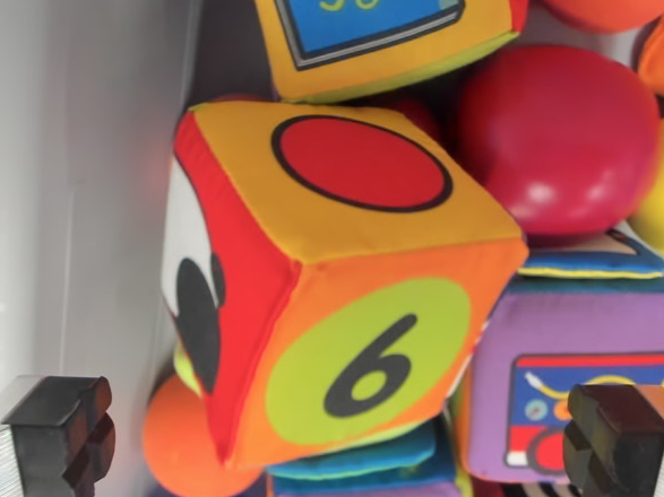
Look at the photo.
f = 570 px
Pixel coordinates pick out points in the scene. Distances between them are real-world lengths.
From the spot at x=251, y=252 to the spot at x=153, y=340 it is 14.8 centimetres.
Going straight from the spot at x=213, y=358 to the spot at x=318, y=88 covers 8.7 centimetres.
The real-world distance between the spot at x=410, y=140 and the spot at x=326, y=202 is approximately 5.1 centimetres.
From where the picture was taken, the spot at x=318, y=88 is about 17.7 centimetres away.
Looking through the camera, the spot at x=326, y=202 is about 13.8 centimetres away.
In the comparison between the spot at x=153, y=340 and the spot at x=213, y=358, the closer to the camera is the spot at x=213, y=358.
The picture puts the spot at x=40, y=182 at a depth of 15.7 centimetres.
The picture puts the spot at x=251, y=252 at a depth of 13.4 centimetres.
